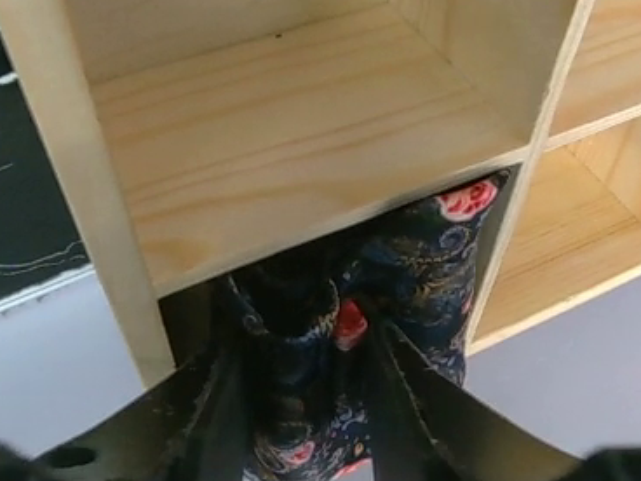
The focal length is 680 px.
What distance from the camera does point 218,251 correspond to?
0.103 m

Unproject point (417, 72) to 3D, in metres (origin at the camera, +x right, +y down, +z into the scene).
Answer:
(0.018, -0.032, 0.129)

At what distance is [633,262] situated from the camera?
0.196 m

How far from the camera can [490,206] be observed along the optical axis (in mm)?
123

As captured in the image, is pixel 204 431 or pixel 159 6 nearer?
pixel 204 431

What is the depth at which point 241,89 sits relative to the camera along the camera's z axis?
0.411 ft

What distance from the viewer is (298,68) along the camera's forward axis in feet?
0.424

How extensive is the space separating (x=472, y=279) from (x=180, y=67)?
71mm

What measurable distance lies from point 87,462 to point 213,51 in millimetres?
86

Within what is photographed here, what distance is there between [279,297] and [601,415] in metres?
0.125

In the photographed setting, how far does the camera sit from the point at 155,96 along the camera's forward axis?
0.124 metres

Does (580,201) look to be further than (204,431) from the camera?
Yes

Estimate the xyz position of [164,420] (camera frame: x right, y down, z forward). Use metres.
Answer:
(-0.020, 0.023, 0.087)

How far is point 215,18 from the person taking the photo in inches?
5.01

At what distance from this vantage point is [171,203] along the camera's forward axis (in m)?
0.108

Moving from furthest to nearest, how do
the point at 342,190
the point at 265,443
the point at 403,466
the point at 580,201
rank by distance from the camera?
the point at 580,201
the point at 265,443
the point at 342,190
the point at 403,466

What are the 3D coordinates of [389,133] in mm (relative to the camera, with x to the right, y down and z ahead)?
(12, -19, 119)

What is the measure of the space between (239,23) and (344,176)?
1.61 inches

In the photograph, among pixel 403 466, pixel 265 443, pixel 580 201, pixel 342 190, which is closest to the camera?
pixel 403 466

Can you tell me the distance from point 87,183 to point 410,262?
6.3 cm

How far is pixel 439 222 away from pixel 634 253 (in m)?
0.104

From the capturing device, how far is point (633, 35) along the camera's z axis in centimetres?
13.8

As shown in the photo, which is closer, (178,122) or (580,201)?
(178,122)
